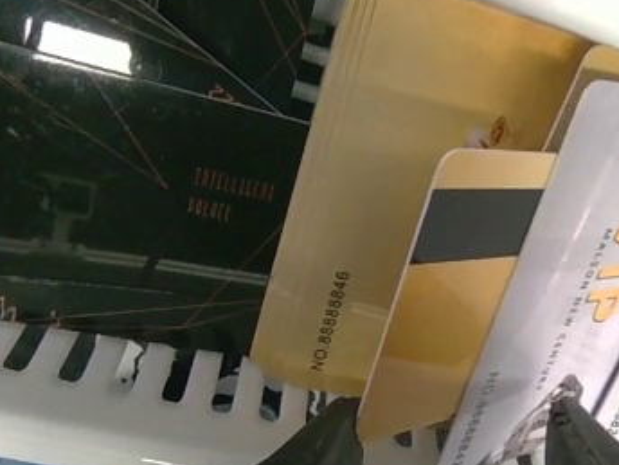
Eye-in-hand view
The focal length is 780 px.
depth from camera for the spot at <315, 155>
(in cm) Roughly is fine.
It's roughly 15 centimetres from the lens.
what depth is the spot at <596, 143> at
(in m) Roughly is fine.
Estimated at 0.13 metres.
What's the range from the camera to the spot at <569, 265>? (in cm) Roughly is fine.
Close to 14 centimetres.
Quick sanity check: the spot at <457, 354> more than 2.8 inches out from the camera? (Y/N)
Y
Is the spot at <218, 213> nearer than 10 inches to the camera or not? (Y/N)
Y
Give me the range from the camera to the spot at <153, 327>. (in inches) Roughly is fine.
Roughly 6 inches.
